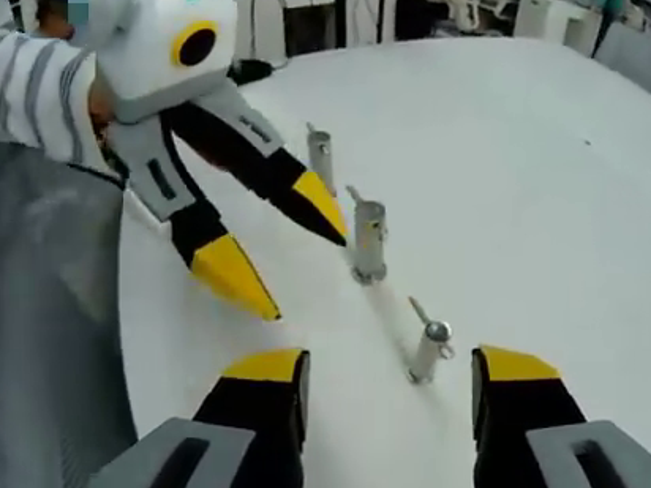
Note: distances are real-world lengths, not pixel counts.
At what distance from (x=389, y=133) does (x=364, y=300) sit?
8.97 inches

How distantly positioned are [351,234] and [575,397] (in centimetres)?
21.7

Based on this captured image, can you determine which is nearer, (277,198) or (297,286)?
(277,198)

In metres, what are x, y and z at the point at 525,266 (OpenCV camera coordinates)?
(0.161, 0.022, 0.239)

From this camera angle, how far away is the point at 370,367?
20.4cm

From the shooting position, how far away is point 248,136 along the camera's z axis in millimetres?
183

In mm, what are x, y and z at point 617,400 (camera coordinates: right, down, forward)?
(195, 122, 150)

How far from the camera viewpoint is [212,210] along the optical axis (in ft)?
0.532

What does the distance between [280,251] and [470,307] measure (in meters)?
0.153

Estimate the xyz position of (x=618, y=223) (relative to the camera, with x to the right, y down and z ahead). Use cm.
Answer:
(30.3, -1.2, 25.3)

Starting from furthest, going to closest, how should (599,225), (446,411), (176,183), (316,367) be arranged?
(599,225), (316,367), (446,411), (176,183)

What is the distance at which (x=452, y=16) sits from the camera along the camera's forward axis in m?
1.804

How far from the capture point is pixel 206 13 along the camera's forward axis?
0.119 m

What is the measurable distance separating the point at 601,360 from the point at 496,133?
306 mm

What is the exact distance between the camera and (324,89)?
47.2 centimetres

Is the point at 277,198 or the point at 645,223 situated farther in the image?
the point at 645,223

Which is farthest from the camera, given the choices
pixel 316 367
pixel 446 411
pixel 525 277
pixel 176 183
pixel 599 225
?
pixel 599 225

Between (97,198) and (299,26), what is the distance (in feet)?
6.976

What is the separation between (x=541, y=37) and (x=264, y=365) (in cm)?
348.4

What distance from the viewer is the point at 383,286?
0.797 feet

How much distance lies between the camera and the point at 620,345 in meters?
0.176

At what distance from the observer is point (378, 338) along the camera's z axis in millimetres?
216

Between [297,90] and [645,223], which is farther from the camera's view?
[297,90]
